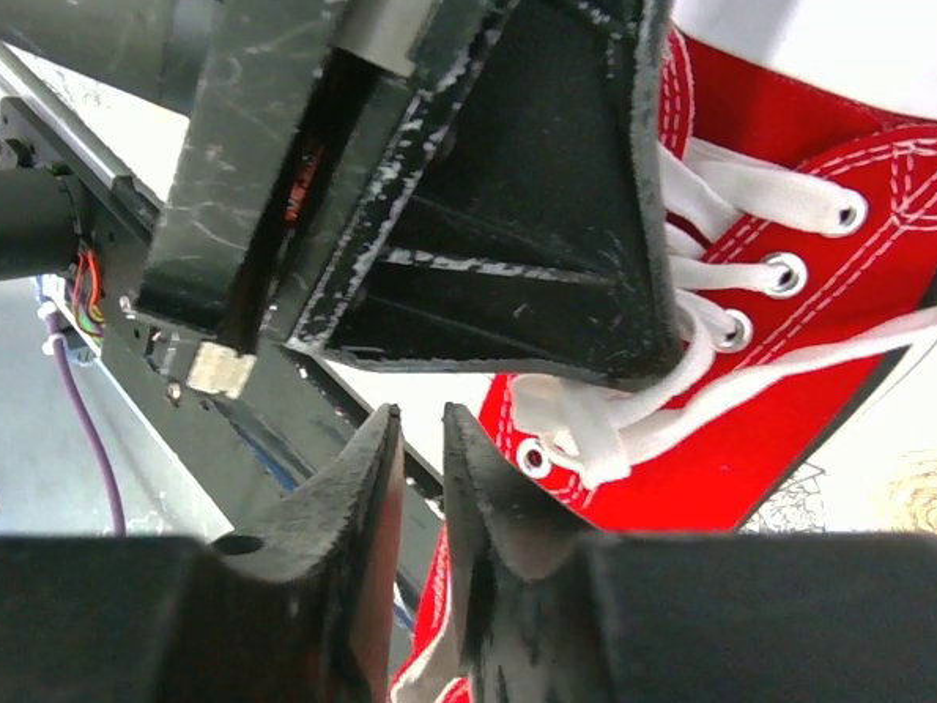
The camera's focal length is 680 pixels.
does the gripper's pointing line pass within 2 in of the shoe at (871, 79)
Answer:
No.
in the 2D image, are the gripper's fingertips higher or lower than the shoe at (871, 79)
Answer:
Lower.
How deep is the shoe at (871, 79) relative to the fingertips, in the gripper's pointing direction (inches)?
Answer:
1.3 in.
